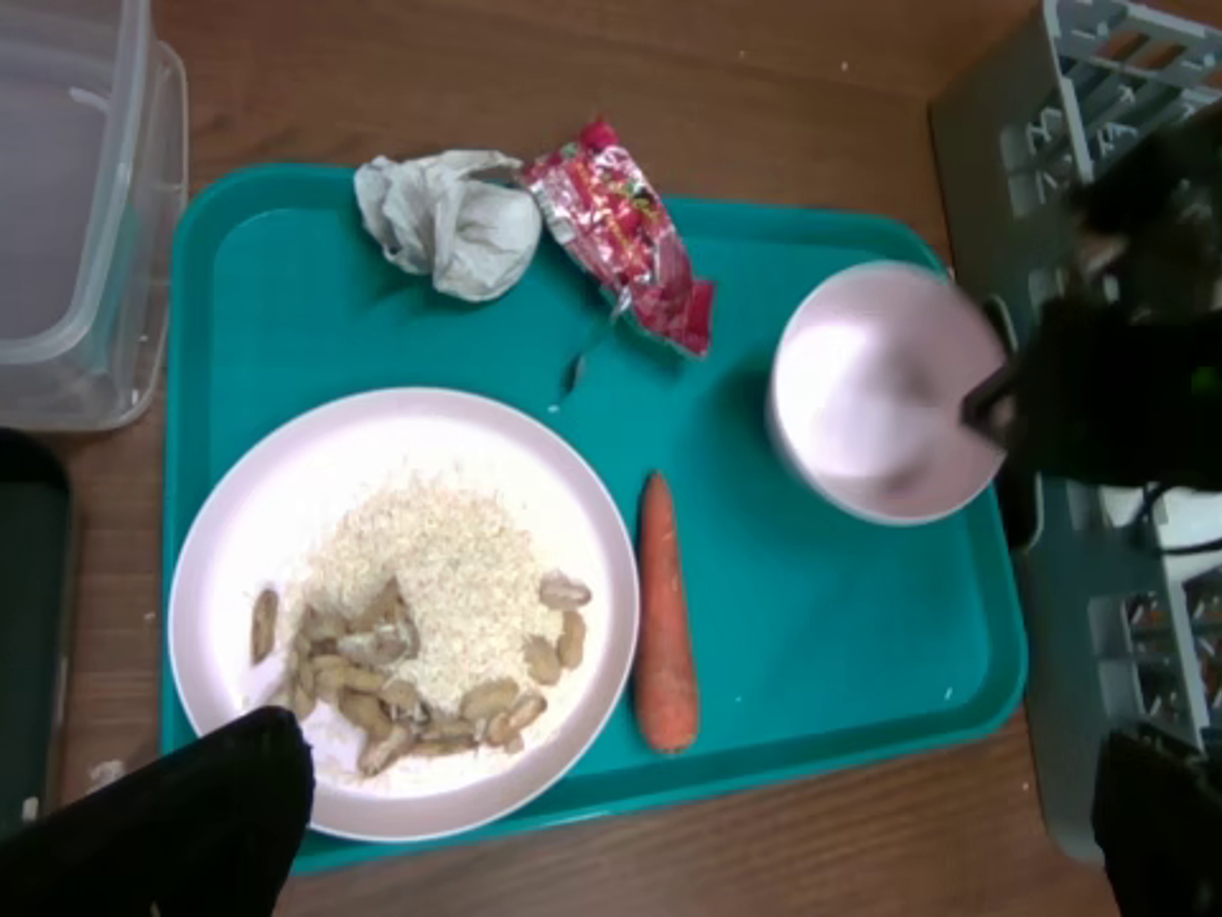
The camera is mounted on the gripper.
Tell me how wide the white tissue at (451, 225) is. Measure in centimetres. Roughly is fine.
About 8 cm, judging by the image.
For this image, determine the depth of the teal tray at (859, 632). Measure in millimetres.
That's 441 mm.
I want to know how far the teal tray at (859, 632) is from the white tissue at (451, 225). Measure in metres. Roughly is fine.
0.29 m
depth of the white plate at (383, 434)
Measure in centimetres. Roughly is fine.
I'd say 36 cm.
